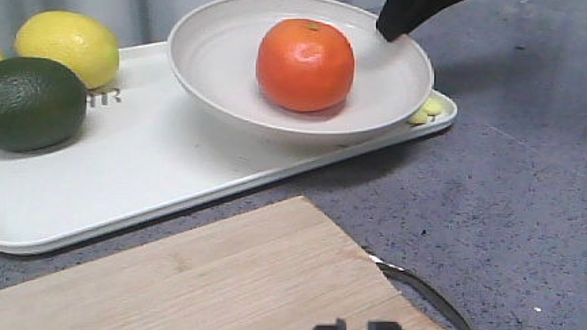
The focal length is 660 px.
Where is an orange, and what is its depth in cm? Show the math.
Position in the image: (304, 64)
Edge pixels: (256, 64), (353, 64)
Apparent size = 353 - 256 = 97 px
True size: about 7.2 cm
Distance from the camera = focal length * true size / apparent size = 660 * 7.2 / 97 = 49.0 cm
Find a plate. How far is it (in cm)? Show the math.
Position in the image: (214, 41)
Edge pixels: (174, 25), (418, 106)
Apparent size = sqrt((418 - 174)^2 + (106 - 25)^2) = 257 px
True size: about 19.1 cm
Distance from the camera = focal length * true size / apparent size = 660 * 19.1 / 257 = 49.1 cm
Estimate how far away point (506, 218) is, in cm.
45.9
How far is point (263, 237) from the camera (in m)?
0.402
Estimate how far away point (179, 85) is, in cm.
59.7
